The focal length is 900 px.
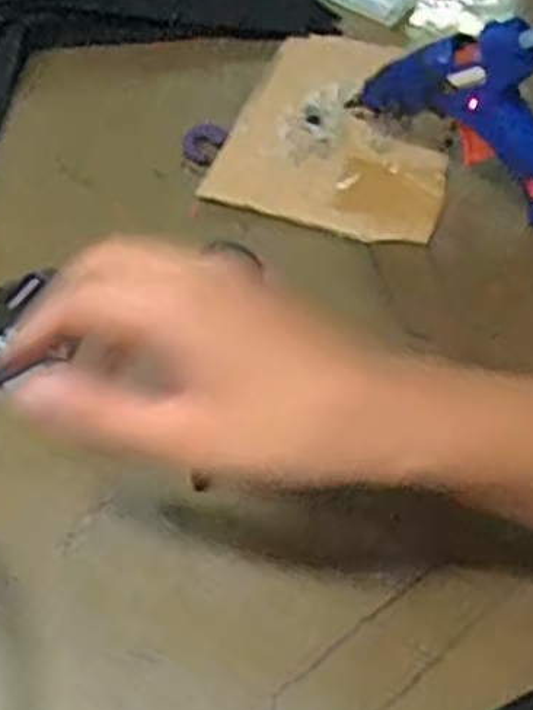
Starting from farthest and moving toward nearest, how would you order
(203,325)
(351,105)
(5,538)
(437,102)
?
(351,105)
(437,102)
(5,538)
(203,325)

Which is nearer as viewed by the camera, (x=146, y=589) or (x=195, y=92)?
(x=146, y=589)

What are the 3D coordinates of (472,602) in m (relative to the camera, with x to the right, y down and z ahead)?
(0.080, 0.097, 0.349)

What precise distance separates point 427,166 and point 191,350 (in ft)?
0.925

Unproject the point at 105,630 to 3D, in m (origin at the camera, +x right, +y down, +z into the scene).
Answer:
(-0.063, 0.108, 0.347)

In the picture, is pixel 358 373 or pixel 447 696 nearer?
pixel 358 373

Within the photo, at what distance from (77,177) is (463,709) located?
0.345 m

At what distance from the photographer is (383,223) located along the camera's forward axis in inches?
19.33

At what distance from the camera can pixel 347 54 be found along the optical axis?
57.8cm

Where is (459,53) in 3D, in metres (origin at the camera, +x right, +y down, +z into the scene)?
(0.096, -0.150, 0.463)

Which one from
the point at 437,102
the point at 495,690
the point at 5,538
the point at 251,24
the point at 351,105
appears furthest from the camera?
the point at 251,24

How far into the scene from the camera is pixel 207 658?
0.340 m

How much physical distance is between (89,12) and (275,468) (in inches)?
16.68

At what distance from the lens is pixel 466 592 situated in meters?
0.352

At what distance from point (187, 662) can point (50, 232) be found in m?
0.254

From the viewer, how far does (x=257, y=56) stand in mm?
596

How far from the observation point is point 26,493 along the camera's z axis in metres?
0.388

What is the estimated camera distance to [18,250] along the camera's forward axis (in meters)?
0.485

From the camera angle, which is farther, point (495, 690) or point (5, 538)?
point (5, 538)

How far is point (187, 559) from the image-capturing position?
365 millimetres

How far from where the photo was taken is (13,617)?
350 mm

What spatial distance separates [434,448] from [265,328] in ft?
0.215
